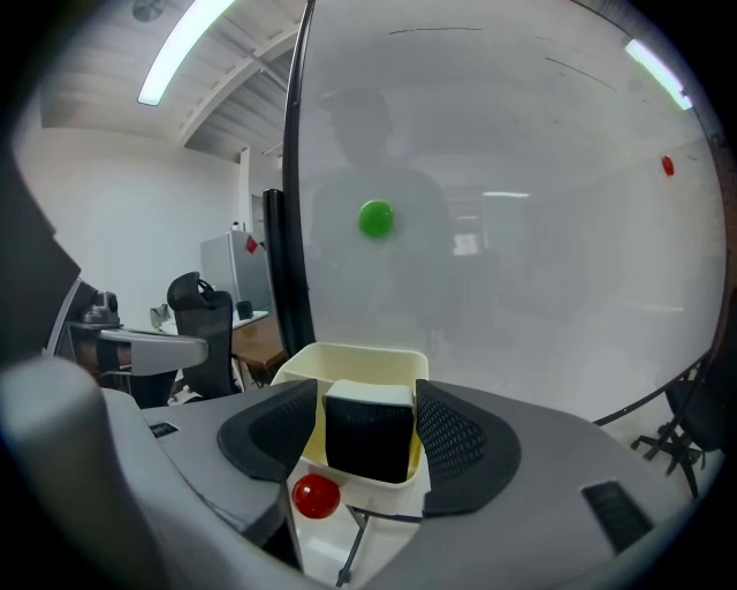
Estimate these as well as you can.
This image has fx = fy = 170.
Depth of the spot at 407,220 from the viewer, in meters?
roughly 0.144 metres
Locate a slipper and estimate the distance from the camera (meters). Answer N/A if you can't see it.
N/A
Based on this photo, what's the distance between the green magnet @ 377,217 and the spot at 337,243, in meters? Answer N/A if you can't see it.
roughly 0.046 metres
